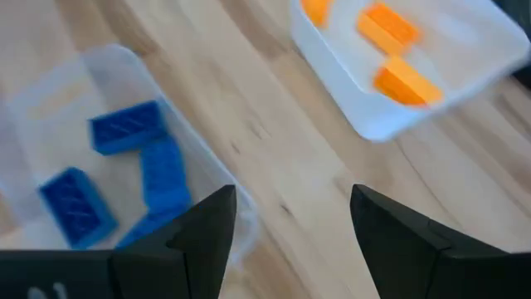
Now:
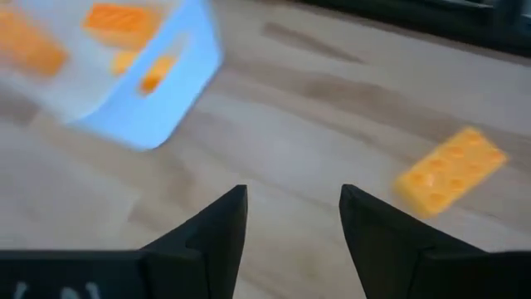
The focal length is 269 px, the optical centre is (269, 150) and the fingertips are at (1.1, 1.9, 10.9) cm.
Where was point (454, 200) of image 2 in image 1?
out of view
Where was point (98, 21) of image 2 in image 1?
[382, 19]
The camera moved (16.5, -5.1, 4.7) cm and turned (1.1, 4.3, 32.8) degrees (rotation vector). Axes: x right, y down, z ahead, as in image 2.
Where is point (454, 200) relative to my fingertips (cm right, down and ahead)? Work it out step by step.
In image 1: out of view, so can't triangulate
Estimated depth ≈ 16.9 cm
Right of the camera ≈ 11.8 cm
Down from the camera ≈ 3.1 cm
From the fingertips = (right, down, depth) − fingertips = (11.8, 3.1, 16.9) − (1.1, 1.9, 10.9) = (10.7, 1.2, 6.0) cm
Would the fingertips close on that exact spot? no
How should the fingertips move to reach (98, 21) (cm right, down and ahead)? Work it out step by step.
In image 1: (382, 19)
Lens distortion: small
Corrected for the turn = (382, 19) rotated by (-1.1, -4.3, -32.8) degrees = (275, -6)
Parallax in x = 275 − 98 = 177 px
Pixels from centre = 275 − 269 = 6 px
Depth = (focal length × move right − pixels from centre × move ahead) / parallax = (269 × 16.5 − 6 × 4.7) / 177 = (4438.5 − 28.2) / 177 = 4410.3 / 177 = 24.9 cm
Right of the camera ≈ -16.1 cm
Down from the camera ≈ -12.1 cm
From the fingertips = (right, down, depth) − fingertips = (-16.1, -12.1, 24.9) − (1.1, 1.9, 10.9) = (-17.2, -14.0, 14.0) cm
Would the fingertips close on that exact spot? no
